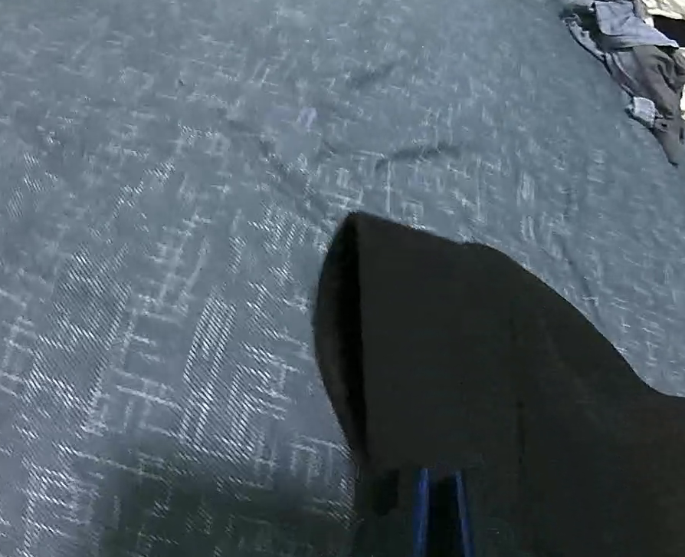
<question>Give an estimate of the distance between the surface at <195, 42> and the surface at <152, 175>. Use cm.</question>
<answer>10.5 centimeters.</answer>
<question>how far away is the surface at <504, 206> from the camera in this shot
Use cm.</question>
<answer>24.2 centimeters.</answer>
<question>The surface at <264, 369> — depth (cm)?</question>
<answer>15.5 centimeters.</answer>
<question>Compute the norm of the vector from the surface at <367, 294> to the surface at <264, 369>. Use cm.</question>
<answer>4.8 centimeters.</answer>
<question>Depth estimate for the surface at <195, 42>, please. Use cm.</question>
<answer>23.4 centimeters.</answer>
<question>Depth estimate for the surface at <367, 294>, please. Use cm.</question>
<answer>17.7 centimeters.</answer>
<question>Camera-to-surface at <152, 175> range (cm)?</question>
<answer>18.0 centimeters.</answer>
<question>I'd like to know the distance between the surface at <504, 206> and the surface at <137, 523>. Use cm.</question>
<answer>22.4 centimeters.</answer>
